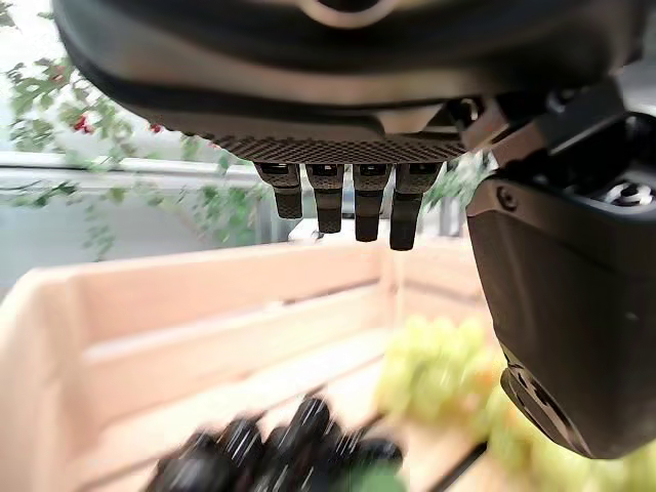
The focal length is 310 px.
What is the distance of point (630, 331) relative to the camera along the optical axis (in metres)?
0.061

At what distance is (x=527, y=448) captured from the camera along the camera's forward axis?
0.186m

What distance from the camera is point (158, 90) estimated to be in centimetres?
5.4

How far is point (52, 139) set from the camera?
2.197 ft

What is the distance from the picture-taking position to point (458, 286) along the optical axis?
0.342 m

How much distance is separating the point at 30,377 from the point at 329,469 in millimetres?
194

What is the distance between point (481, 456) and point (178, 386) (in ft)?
0.809

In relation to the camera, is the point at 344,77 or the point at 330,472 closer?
the point at 344,77

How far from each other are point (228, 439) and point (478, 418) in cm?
17.2

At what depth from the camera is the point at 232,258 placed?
309mm

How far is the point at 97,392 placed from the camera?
0.243m

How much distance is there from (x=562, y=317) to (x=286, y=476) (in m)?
0.141

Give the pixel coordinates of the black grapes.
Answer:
[277,455]

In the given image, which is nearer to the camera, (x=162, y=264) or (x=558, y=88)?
(x=558, y=88)

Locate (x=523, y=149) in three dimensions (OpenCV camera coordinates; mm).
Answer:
(37, -22, 64)

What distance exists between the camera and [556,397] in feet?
0.268

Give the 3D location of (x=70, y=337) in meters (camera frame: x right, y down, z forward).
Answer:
(-0.208, 0.062, 0.236)

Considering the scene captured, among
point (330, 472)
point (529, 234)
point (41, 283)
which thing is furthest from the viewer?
point (41, 283)
